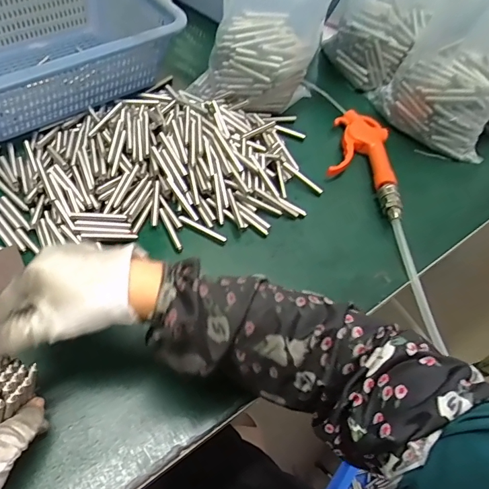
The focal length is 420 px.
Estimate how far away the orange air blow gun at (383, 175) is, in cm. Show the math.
Edge pixels: (371, 117), (388, 220)
True size ≈ 13.0 cm
Size in pixels = √((388 − 371)² + (220 − 117)²) = 104 px
Depth = focal length × true size / size in pixels = 420 × 13.0 / 104 = 52.5 cm
